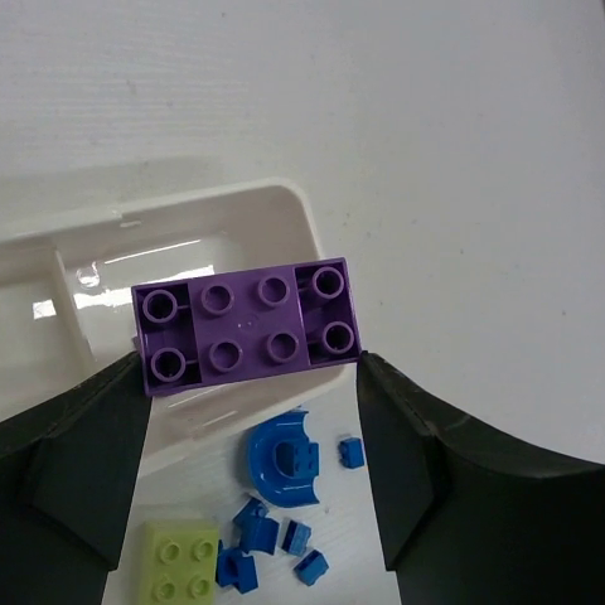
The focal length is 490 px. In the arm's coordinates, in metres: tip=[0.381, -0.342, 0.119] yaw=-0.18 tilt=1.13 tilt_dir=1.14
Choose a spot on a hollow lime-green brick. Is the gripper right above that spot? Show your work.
Hollow lime-green brick: pixel (179, 561)
Going straight down, the gripper lands at: (262, 363)
Error right in the image ≈ 0.004 m
Error up in the image ≈ -0.084 m
Image right, in the arm's axes = (cos(yaw), sin(yaw)) = (cos(-0.18), sin(-0.18)) = (0.984, -0.179)
Image up, in the arm's axes = (-sin(yaw), cos(yaw)) = (0.179, 0.984)
Move = error right × image right + error up × image up = 0.004 × (0.984, -0.179) + (-0.084) × (0.179, 0.984) = (-0.011, -0.083) m
New position = tip + move = (0.381, -0.342) + (-0.011, -0.083) = (0.370, -0.425) m
Distance to move = √((-0.011)² + (-0.083)²) = 0.084 m
Lined up (within 0.02 m)? 0.084 ≥ 0.02, so no
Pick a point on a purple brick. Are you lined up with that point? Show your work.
Purple brick: pixel (221, 328)
Going straight down, the gripper lands at: (262, 363)
Error right in the image ≈ -0.017 m
Error up in the image ≈ 0.008 m
Image right, in the arm's axes = (cos(yaw), sin(yaw)) = (cos(-0.18), sin(-0.18)) = (0.984, -0.179)
Image up, in the arm's axes = (-sin(yaw), cos(yaw)) = (0.179, 0.984)
Move = error right × image right + error up × image up = -0.017 × (0.984, -0.179) + 0.008 × (0.179, 0.984) = (-0.015, 0.011) m
New position = tip + move = (0.381, -0.342) + (-0.015, 0.011) = (0.366, -0.331) m
Distance to move = √((-0.015)² + 0.011²) = 0.019 m
Lined up (within 0.02 m)? 0.019 < 0.02, so yes
